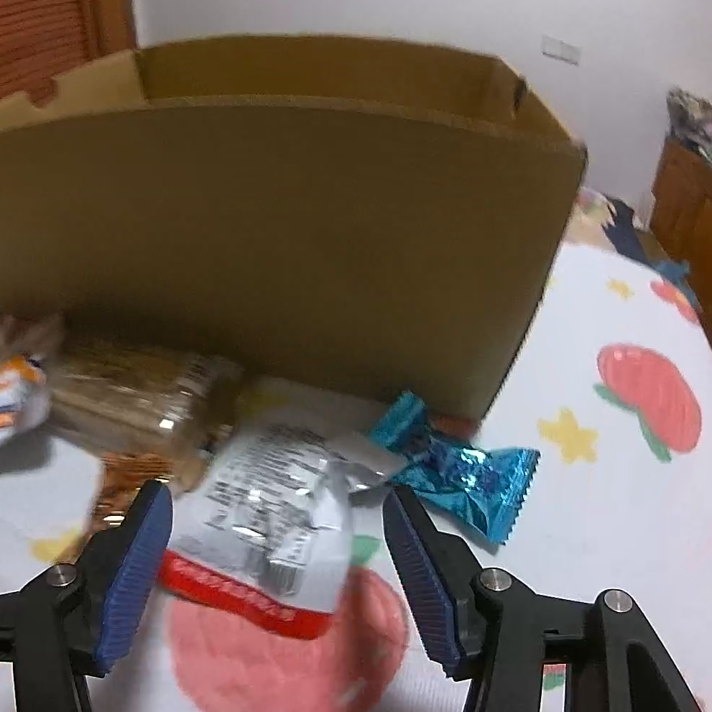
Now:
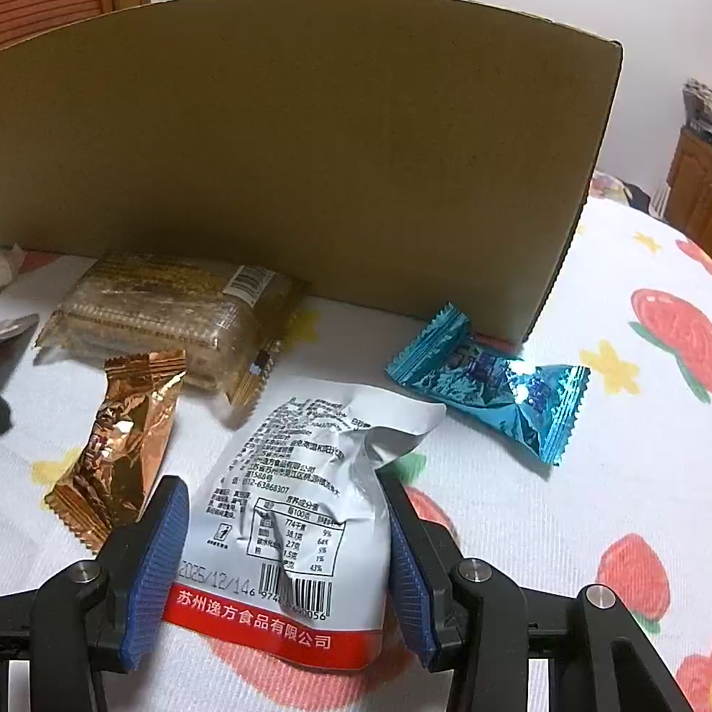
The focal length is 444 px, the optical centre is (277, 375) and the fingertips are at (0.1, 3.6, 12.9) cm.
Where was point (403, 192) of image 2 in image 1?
[364, 289]
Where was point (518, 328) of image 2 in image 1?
[477, 407]
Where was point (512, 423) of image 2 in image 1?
[462, 506]
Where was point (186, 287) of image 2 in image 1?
[145, 375]
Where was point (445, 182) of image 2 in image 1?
[408, 281]
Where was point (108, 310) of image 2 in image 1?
[75, 394]
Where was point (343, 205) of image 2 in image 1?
[301, 298]
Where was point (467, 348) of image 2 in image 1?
[421, 438]
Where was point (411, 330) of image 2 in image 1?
[369, 412]
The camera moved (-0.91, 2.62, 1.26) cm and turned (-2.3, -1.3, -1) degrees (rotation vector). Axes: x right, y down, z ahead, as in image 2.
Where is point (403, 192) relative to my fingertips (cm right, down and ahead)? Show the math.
Same point in image 1: (364, 289)
Lens distortion: too large to triangulate
Depth ≈ 12.9 cm
Right of the camera ≈ 4.0 cm
Down from the camera ≈ -5.9 cm
Offset = (right, down, depth) - fingertips = (4.0, -5.9, 12.9) - (0.1, 3.6, 12.9) = (3.9, -9.5, 0.0) cm
Between the fingers? no
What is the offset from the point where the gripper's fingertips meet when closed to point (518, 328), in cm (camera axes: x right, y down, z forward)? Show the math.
Same point in image 1: (477, 407)
Lens distortion: too large to triangulate
Depth ≈ 15.2 cm
Right of the camera ≈ 9.3 cm
Down from the camera ≈ -1.8 cm
Offset = (right, down, depth) - fingertips = (9.3, -1.8, 15.2) - (0.1, 3.6, 12.9) = (9.2, -5.4, 2.3) cm
Between the fingers? no
